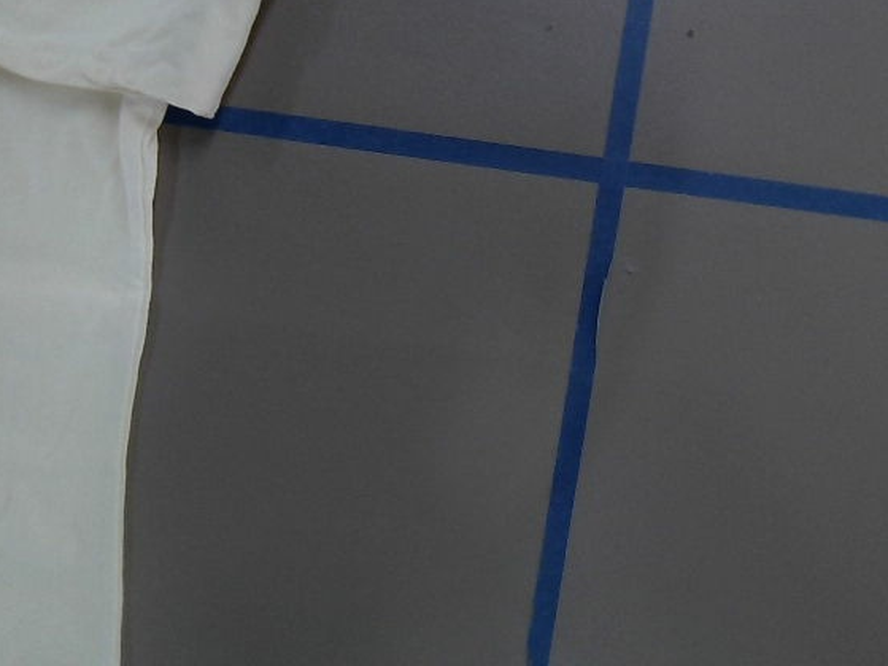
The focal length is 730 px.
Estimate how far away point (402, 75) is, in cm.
28.6
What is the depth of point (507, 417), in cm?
29.0
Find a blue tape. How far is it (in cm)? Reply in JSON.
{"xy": [534, 161], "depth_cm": 28.6}
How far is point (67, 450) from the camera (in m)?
0.29
